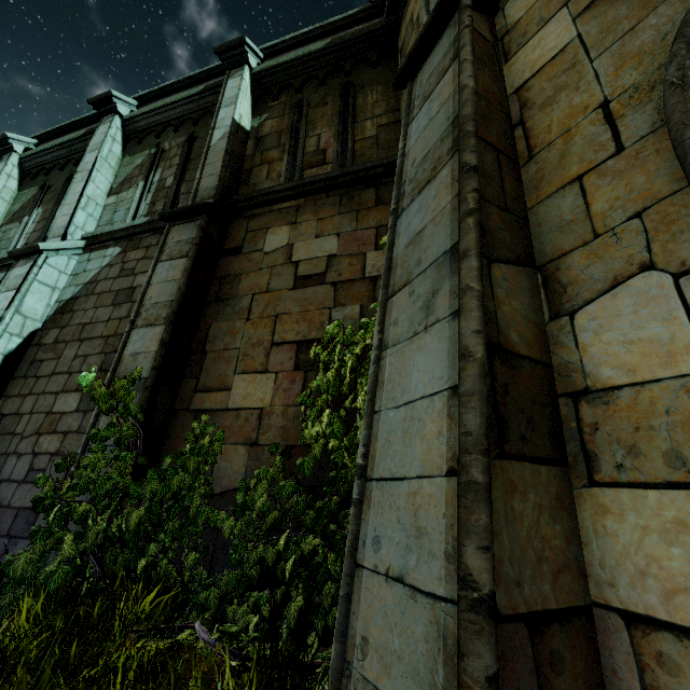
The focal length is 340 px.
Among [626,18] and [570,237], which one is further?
[626,18]

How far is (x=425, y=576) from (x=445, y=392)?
73 centimetres

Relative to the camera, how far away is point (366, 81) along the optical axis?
655 cm

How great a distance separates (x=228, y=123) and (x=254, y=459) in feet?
20.9

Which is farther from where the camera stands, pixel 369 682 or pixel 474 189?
pixel 474 189

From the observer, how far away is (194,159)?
726 centimetres

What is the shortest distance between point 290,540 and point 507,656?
7.09ft

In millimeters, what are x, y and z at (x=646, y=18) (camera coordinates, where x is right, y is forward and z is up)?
(1827, 2092, 1977)

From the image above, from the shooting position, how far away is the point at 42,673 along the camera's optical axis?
172 cm

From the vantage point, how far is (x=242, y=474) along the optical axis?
12.3ft

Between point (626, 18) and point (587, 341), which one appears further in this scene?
point (626, 18)

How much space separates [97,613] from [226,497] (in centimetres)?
133

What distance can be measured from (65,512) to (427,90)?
5114 millimetres

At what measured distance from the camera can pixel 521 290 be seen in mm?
1980

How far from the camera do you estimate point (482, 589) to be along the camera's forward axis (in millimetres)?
1089

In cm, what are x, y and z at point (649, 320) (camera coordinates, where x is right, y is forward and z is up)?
(140, 158, 11)

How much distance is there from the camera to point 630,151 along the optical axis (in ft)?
6.24

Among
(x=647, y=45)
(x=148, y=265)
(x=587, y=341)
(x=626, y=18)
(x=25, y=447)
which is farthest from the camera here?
(x=148, y=265)

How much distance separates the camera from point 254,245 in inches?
219

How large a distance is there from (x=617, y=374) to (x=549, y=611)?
3.46ft

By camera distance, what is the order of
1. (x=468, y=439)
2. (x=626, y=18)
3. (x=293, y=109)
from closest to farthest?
(x=468, y=439) < (x=626, y=18) < (x=293, y=109)

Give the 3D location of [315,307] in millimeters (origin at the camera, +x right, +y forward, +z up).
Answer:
(-392, 4562, 492)

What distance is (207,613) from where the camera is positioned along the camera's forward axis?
2.60m
